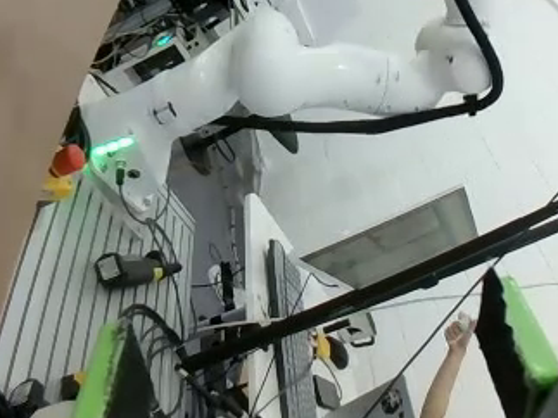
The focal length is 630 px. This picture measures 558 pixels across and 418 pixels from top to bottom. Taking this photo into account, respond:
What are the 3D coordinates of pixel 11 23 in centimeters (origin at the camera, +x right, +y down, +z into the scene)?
(-32.8, -22.0, 69.3)

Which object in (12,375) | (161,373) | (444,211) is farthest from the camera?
(444,211)

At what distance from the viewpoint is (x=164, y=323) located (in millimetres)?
1075

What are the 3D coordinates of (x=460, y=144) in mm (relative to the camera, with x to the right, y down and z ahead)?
(970, -335, 3246)

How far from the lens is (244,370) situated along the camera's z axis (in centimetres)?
113.2

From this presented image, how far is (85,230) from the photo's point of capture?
3.180 ft

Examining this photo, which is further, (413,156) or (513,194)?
(413,156)

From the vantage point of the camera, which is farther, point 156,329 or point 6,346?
point 156,329

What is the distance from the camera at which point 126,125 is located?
101.0cm

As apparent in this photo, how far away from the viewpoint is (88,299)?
90.8cm

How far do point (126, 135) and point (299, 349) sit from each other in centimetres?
59.9

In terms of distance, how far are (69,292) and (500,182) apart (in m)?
2.486

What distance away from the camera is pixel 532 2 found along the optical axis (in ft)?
12.185

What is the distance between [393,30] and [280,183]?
4.611ft

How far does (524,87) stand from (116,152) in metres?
2.806

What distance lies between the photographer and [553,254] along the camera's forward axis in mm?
2408

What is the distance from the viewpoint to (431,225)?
46.91 inches
